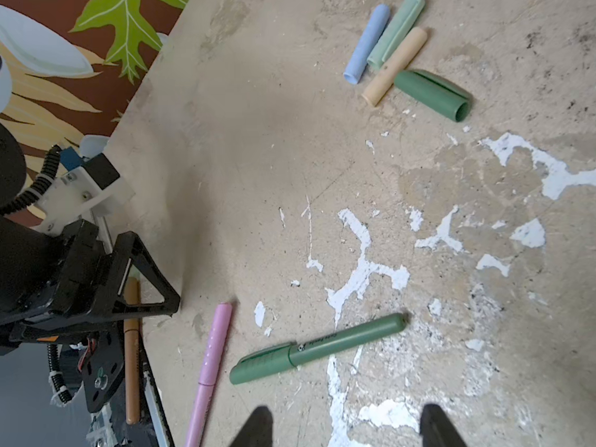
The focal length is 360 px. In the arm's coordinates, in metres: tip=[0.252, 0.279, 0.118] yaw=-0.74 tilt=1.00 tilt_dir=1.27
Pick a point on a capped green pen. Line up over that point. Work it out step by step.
Capped green pen: pixel (318, 348)
Spot straight below the gripper: (458, 406)
Gap right in the image ≈ -0.078 m
Gap up in the image ≈ 0.029 m
Image right, in the arm's axes = (cos(yaw), sin(yaw)) = (cos(-0.74), sin(-0.74)) = (0.738, -0.674)
Image up, in the arm's axes = (-sin(yaw), cos(yaw)) = (0.674, 0.738)
Move = gap right × image right + gap up × image up = -0.078 × (0.738, -0.674) + 0.029 × (0.674, 0.738) = (-0.038, 0.074) m
Target = tip + move = (0.252, 0.279) + (-0.038, 0.074) = (0.214, 0.353) m
Distance to move = √((-0.038)² + 0.074²) = 0.083 m
Lined up before the move (within 0.02 m)? 0.083 ≥ 0.02, so no
